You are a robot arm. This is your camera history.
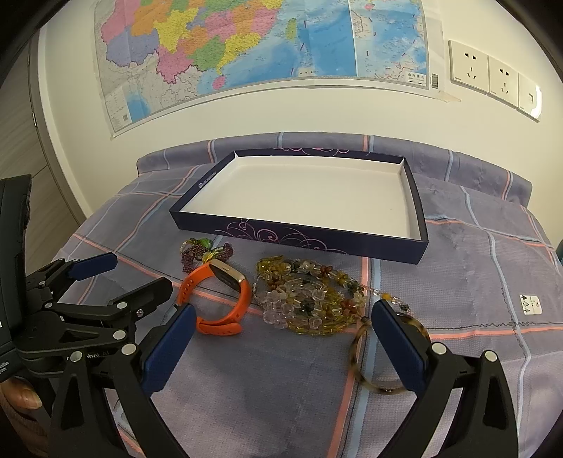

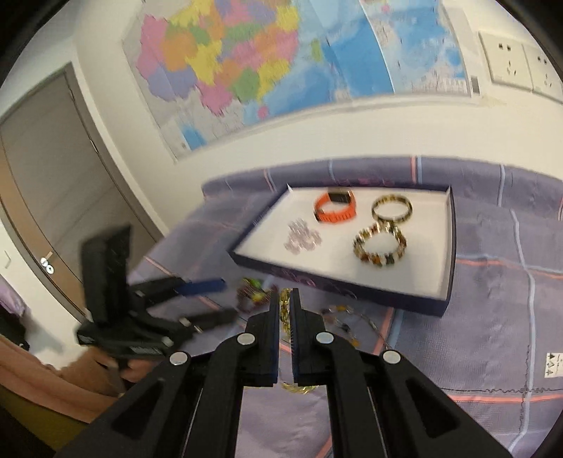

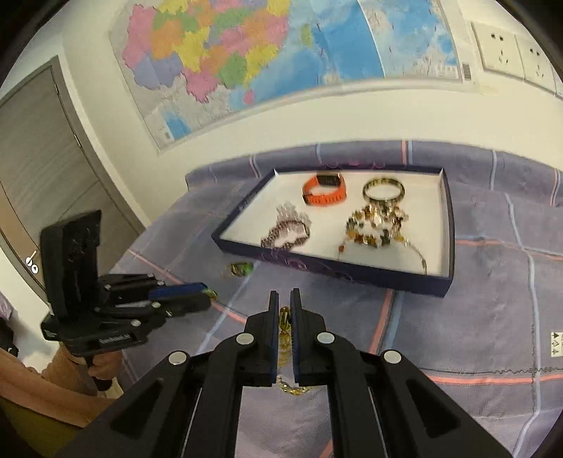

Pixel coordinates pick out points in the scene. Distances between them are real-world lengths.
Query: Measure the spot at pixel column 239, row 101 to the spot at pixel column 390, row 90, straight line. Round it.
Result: 32 cm
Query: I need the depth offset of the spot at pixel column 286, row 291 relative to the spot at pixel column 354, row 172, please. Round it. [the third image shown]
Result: -8 cm
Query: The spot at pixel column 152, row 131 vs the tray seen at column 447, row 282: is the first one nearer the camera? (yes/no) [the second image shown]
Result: no
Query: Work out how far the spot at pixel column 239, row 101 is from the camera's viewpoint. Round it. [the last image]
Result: 40 cm
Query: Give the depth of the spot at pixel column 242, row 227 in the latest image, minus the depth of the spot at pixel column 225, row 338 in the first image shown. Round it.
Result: 17 cm
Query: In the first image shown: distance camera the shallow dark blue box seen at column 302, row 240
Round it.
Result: 21 cm
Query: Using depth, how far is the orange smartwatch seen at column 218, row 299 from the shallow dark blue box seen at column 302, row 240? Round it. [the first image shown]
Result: 10 cm
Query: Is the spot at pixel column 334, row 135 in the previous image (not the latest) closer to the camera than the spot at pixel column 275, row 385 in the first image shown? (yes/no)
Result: no
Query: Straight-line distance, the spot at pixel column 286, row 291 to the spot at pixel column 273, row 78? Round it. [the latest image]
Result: 38 cm
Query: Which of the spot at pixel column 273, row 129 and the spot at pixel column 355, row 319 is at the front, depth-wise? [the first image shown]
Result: the spot at pixel column 355, row 319
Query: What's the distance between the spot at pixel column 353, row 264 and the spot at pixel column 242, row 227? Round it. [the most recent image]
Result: 20 cm
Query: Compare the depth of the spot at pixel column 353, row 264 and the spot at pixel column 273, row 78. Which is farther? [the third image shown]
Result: the spot at pixel column 273, row 78
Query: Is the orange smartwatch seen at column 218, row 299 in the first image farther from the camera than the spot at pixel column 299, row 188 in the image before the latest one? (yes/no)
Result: no
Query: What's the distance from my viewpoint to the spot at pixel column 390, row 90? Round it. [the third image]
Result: 25 cm
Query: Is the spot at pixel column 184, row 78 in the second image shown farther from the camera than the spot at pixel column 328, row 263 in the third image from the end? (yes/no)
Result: yes
